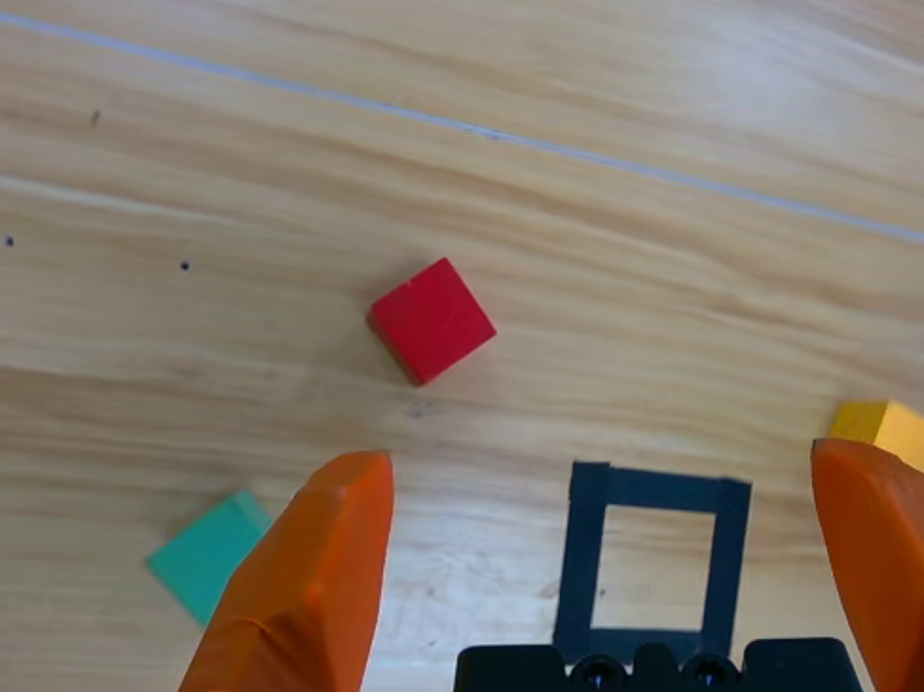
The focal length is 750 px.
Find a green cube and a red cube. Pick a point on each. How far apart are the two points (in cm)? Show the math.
Green cube: at (213, 552), depth ≈ 29.2 cm
Red cube: at (431, 319), depth ≈ 31.6 cm
Offset in the image plane ≈ 12.6 cm
Depth offset = 31.6 − 29.2 = 2.4 cm
Distance = √(offset in the image plane² + depth offset²) = √(12.6² + 2.4²) = 12.8 cm
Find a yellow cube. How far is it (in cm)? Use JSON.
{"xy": [885, 427], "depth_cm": 38.3}
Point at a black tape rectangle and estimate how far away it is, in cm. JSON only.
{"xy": [655, 486], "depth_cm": 38.9}
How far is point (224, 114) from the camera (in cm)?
33.0
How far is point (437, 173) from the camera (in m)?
0.357
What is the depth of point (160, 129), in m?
0.323
